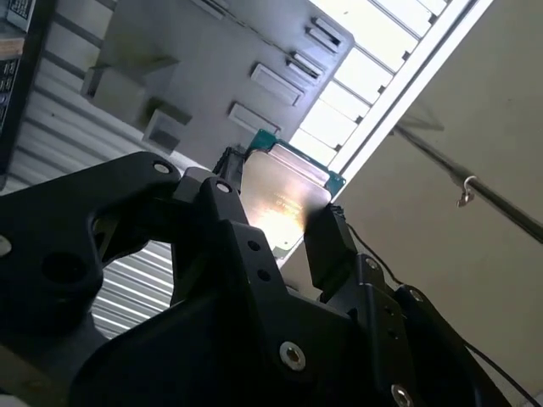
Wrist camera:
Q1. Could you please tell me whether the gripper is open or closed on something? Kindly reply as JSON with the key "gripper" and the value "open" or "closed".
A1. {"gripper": "closed"}

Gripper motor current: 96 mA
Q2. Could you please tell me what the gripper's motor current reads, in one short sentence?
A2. The gripper motor current reads 96 mA.

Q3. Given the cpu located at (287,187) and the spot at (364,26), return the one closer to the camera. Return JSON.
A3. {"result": "cpu located at (287,187)"}

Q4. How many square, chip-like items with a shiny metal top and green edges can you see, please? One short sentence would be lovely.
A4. There is one such item.

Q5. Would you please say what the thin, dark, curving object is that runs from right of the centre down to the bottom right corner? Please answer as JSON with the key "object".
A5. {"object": "cable"}

